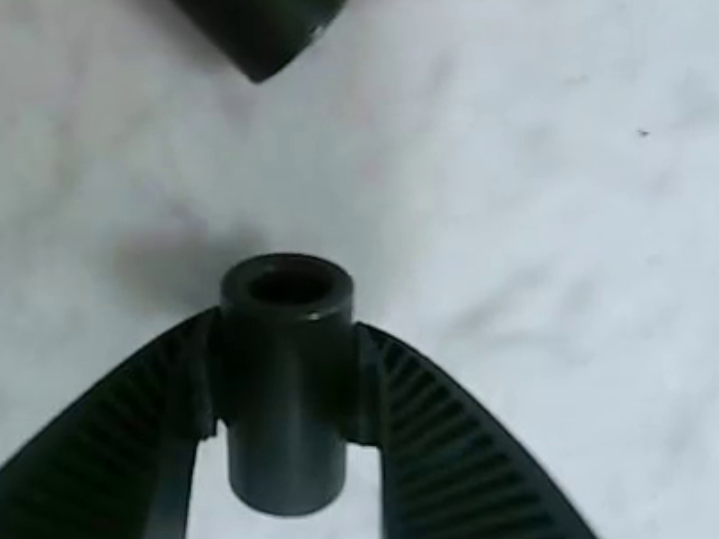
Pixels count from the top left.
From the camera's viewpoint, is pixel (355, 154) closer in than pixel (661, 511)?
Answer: yes
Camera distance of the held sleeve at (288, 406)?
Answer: 11.1 cm
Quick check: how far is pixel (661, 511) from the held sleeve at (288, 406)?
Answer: 8.3 cm
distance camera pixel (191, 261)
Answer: 12.3 cm
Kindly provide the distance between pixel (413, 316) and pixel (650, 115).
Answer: 4.7 cm
